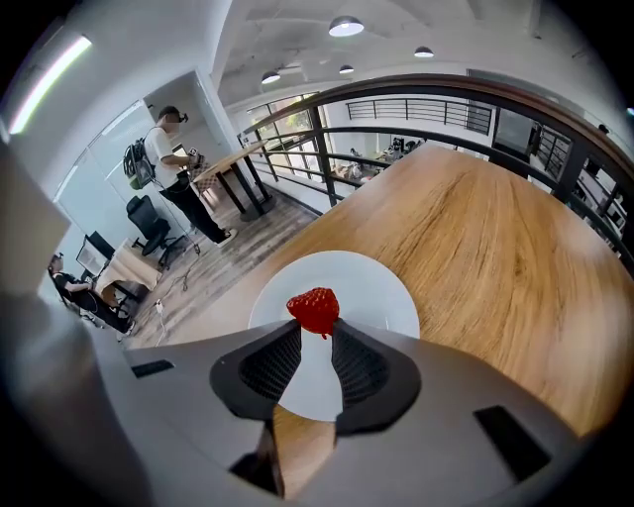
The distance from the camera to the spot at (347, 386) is 0.077 meters.
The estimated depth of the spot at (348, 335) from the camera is 0.082 meters.
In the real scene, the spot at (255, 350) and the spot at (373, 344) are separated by 0.058 meters, point to point.
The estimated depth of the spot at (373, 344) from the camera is 0.067 meters.
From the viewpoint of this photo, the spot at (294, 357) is 0.095 meters away.
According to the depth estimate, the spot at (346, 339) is 0.083 meters from the camera.
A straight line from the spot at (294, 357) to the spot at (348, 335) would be 0.045 meters long.
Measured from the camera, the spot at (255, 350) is 0.061 meters away.
